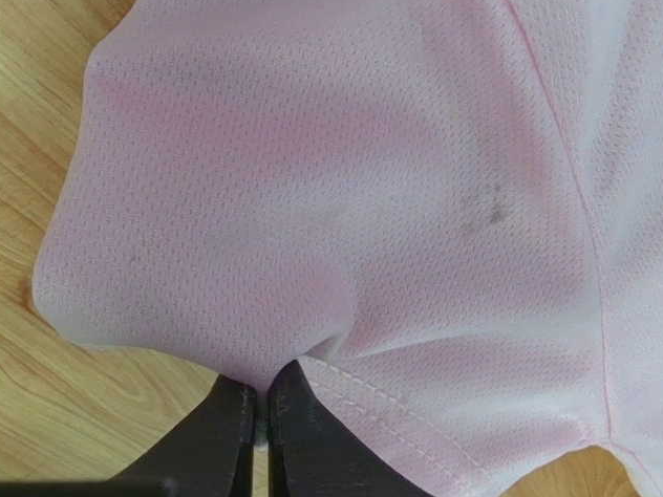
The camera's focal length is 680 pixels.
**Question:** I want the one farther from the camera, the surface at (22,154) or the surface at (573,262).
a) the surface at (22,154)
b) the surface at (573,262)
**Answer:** b) the surface at (573,262)

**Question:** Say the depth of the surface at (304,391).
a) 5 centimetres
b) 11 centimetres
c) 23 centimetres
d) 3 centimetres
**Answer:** b) 11 centimetres

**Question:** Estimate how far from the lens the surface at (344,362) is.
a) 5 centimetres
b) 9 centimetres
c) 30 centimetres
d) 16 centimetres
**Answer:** d) 16 centimetres

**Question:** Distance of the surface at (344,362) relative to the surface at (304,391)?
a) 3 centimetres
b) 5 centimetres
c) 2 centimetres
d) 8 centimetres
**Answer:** b) 5 centimetres

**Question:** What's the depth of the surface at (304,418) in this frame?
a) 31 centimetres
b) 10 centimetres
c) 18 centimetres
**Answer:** b) 10 centimetres

